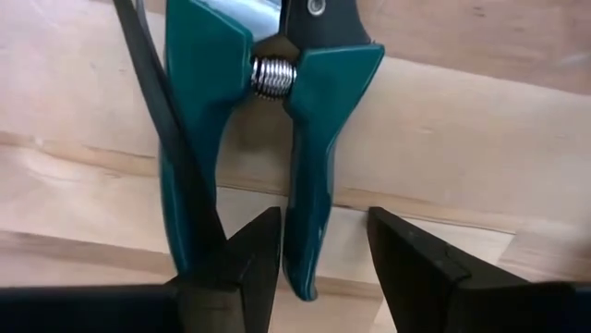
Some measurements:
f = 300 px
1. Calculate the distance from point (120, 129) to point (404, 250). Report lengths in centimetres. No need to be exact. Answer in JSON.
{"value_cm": 10}
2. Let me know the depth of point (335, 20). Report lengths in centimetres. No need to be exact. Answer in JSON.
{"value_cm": 7}
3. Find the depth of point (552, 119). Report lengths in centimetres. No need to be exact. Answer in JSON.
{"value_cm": 9}
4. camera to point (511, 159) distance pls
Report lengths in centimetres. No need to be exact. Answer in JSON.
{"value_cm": 10}
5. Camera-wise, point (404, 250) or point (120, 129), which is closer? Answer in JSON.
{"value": "point (404, 250)"}
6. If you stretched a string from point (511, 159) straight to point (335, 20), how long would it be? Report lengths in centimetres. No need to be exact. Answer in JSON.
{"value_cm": 8}
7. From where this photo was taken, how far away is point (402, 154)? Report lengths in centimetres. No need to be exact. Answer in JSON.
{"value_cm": 10}
